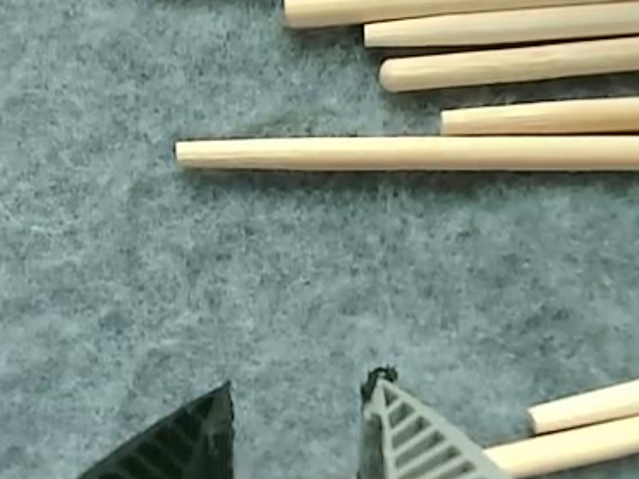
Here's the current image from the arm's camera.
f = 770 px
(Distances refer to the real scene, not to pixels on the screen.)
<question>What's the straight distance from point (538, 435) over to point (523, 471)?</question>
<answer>0.7 centimetres.</answer>
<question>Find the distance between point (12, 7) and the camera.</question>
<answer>14.3 centimetres.</answer>
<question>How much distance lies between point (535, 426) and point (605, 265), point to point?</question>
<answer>3.0 centimetres.</answer>
